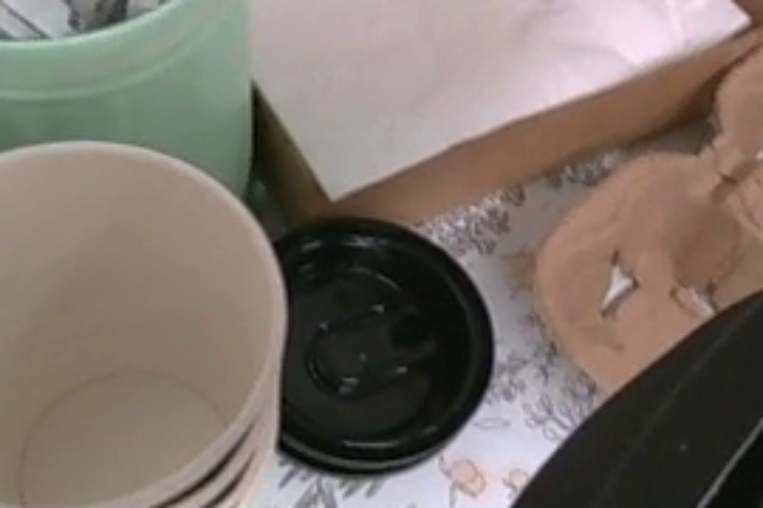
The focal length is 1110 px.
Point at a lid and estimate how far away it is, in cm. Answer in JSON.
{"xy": [388, 328], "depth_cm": 39.4}
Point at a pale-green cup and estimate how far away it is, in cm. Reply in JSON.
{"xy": [162, 80], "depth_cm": 29.0}
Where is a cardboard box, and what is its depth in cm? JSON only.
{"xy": [665, 97], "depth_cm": 44.7}
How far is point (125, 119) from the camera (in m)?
0.29
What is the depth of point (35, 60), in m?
0.26
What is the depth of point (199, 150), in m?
0.33
